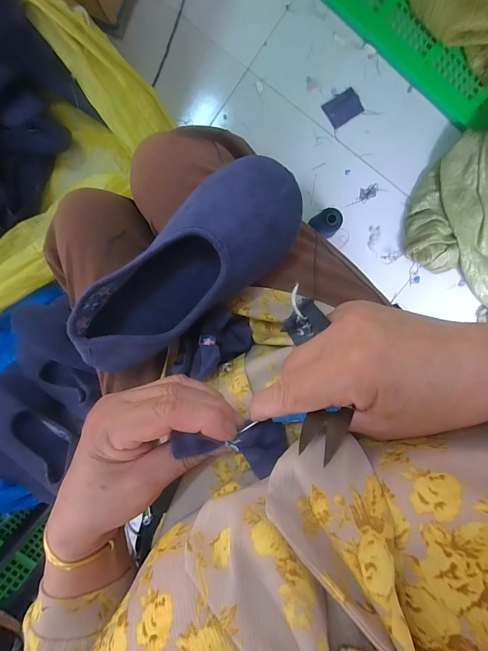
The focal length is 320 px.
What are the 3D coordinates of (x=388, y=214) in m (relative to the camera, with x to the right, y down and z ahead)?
(0.352, -0.268, 0.773)

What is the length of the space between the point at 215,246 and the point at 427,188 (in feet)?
2.292

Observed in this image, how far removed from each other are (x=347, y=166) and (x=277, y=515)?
799 mm

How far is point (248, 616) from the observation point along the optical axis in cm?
13.8

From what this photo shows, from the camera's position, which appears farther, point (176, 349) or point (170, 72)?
point (170, 72)

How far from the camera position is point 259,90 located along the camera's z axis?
73.6 cm

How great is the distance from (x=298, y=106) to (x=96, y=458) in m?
0.839

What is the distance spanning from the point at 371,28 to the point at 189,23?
410 mm

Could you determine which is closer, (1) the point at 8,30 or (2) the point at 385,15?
(1) the point at 8,30

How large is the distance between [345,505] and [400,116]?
884 mm

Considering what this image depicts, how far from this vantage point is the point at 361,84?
2.403ft

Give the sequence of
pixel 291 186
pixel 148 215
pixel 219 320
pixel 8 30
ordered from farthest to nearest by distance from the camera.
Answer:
1. pixel 8 30
2. pixel 148 215
3. pixel 219 320
4. pixel 291 186

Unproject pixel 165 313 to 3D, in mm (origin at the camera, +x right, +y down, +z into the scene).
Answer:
(-78, -12, 317)

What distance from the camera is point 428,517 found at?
13.8 centimetres

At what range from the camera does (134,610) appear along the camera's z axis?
163mm

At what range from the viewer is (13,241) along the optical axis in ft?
2.314

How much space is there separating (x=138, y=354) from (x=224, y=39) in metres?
0.811

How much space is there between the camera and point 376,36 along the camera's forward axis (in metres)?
0.713

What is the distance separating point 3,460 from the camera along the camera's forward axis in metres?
0.538

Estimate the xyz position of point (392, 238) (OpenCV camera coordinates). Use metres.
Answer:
(0.362, -0.212, 0.777)

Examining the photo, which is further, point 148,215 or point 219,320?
point 148,215

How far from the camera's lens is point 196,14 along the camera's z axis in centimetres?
71.9

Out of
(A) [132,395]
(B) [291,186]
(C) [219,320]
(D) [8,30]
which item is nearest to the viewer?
(A) [132,395]
